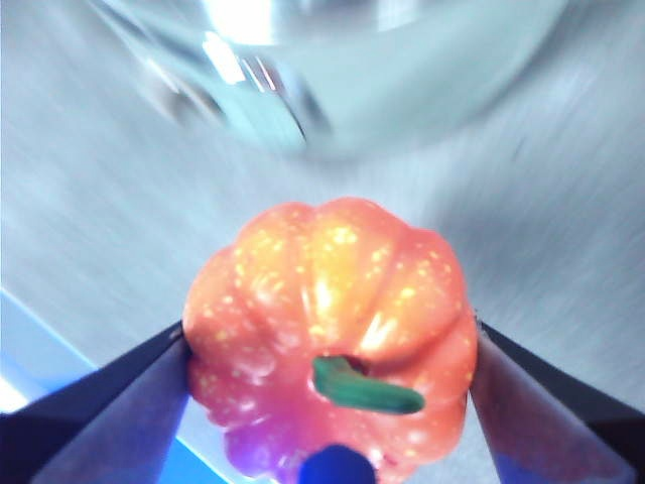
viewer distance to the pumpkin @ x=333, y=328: 10 centimeters
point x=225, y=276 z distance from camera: 11 centimeters
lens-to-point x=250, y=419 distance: 11 centimeters
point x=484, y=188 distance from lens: 27 centimeters
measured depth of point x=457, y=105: 23 centimeters
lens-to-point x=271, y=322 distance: 10 centimeters
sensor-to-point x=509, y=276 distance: 26 centimeters
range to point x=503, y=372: 11 centimeters
